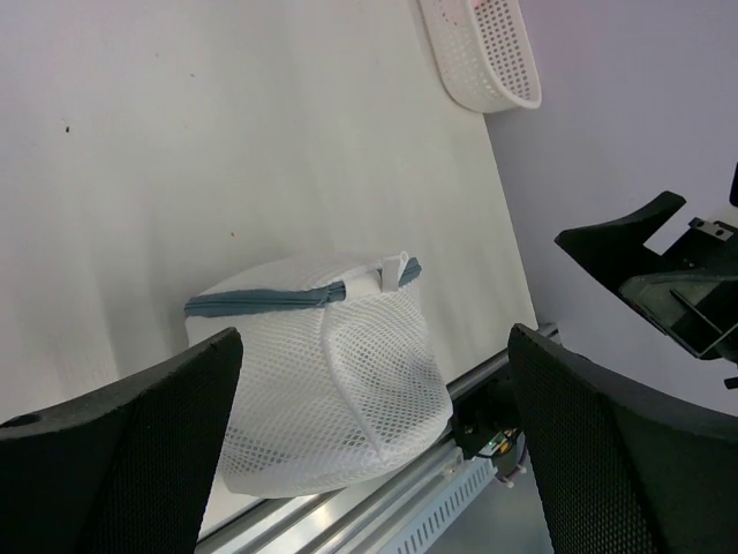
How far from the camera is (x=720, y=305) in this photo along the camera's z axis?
310 millimetres

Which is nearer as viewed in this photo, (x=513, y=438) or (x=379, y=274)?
(x=379, y=274)

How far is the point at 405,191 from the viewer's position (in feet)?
1.86

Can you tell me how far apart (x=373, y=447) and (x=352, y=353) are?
53mm

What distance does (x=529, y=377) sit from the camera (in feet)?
0.42

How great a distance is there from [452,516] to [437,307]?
9.53 inches

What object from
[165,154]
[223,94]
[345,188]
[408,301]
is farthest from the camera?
[345,188]

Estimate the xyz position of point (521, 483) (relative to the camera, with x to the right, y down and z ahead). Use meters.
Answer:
(0.209, 0.291, 0.640)

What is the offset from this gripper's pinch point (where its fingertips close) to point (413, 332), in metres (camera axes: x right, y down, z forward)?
(0.027, 0.017, 0.148)

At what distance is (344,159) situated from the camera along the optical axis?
0.49 m

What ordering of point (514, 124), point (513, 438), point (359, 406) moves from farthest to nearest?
point (514, 124) → point (513, 438) → point (359, 406)

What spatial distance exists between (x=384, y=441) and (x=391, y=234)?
311 mm

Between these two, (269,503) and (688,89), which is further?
(688,89)

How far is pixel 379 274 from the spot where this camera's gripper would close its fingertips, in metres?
0.13

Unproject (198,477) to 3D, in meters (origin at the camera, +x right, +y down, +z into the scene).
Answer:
(-0.045, 0.050, 0.113)

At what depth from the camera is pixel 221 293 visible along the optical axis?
0.27 m

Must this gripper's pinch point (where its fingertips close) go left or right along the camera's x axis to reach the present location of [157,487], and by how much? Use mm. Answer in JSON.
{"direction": "left", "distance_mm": 43}

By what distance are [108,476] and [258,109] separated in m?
0.40

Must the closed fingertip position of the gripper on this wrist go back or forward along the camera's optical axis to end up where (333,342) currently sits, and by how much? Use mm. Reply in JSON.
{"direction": "forward", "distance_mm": 108}

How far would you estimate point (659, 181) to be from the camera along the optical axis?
701mm

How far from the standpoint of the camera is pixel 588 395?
9.3cm

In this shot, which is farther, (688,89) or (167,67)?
(688,89)

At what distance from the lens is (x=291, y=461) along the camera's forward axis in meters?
0.25

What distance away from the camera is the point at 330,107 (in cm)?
49.2

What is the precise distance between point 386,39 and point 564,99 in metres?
0.35

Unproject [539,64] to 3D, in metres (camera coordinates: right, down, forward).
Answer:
(0.290, -0.381, 0.795)

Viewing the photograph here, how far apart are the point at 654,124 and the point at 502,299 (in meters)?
0.36
